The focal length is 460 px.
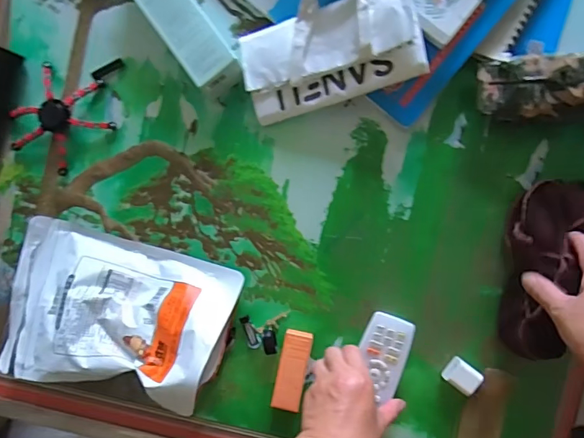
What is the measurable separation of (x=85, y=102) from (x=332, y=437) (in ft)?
1.461

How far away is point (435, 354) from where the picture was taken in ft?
1.659

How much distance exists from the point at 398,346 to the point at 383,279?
7.7 cm

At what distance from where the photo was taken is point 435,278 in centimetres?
50.4

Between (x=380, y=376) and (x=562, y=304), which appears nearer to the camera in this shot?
(x=562, y=304)

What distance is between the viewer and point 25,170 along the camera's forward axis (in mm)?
547

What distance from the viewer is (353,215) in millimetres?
518

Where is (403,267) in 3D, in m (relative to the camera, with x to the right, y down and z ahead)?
(0.125, 0.055, 0.509)

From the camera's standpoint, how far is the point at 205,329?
0.466 meters

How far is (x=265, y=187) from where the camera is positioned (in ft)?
1.732

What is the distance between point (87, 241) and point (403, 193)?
35.5 centimetres

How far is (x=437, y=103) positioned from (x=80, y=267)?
0.428 metres

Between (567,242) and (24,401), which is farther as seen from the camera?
(24,401)

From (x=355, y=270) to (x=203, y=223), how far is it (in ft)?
0.589

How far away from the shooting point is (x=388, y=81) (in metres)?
0.474

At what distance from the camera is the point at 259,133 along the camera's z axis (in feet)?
1.746

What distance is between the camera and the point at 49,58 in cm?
55.1

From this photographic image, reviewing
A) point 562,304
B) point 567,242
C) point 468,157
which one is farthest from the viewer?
point 468,157

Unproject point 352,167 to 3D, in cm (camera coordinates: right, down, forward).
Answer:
(6.8, -5.5, 52.1)

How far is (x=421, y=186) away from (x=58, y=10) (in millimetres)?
453

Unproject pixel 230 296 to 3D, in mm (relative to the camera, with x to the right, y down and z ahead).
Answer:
(-65, 85, 490)

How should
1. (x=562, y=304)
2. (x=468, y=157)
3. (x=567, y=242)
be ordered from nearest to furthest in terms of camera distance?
1. (x=562, y=304)
2. (x=567, y=242)
3. (x=468, y=157)

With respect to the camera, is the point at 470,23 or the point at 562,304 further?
the point at 470,23
